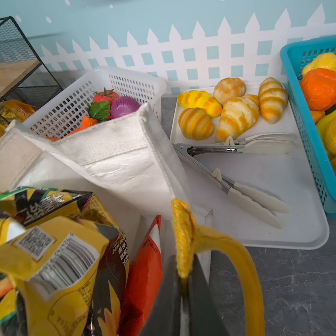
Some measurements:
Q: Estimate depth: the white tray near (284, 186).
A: about 33.1 centimeters
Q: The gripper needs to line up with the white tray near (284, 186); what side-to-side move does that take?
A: 17.8 centimeters to the right
